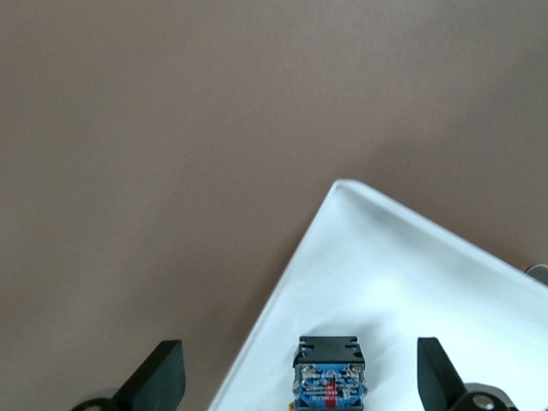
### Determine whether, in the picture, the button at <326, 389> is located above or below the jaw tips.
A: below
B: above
A: below

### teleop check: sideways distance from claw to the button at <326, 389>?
right: 1.1 cm

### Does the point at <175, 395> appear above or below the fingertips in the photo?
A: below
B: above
A: below

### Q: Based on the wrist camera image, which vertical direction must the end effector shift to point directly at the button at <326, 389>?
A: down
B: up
A: down

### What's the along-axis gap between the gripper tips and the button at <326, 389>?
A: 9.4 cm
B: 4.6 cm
B: 4.6 cm

